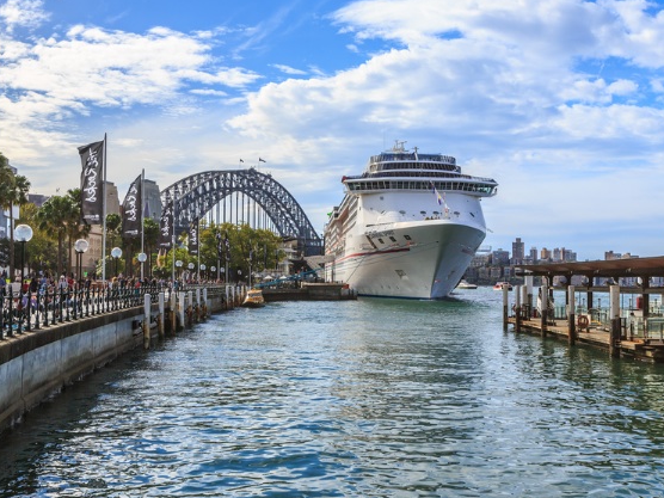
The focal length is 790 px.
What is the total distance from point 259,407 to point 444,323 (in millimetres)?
40848

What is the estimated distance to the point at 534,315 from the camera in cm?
5449

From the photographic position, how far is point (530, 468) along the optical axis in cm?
1545

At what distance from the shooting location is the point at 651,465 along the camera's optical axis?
1568 cm

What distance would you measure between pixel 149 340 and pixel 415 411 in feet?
80.0

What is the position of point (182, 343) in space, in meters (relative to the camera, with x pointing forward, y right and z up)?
(44.19, -8.40, -5.29)

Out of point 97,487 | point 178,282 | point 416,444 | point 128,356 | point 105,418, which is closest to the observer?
point 97,487

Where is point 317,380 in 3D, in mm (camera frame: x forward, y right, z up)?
(28370, -537, -4738)

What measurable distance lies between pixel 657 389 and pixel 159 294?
33.6 metres

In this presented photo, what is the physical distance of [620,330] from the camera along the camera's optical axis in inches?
1385

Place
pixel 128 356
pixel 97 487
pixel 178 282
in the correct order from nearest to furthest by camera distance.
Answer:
pixel 97 487
pixel 128 356
pixel 178 282

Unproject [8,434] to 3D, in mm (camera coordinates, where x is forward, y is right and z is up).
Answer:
(18043, -7380, -4231)

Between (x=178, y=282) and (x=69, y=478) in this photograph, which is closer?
(x=69, y=478)

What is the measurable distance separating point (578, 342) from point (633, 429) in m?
24.4

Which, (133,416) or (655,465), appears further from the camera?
(133,416)

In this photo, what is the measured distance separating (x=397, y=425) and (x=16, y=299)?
10886 millimetres

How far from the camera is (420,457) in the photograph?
1624 cm

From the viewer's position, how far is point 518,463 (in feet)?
51.9

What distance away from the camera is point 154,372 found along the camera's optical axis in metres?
31.0

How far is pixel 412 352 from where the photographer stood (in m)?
38.7

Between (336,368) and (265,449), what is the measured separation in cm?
1534

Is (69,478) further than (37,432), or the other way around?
(37,432)

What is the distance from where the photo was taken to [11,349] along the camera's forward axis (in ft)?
60.2
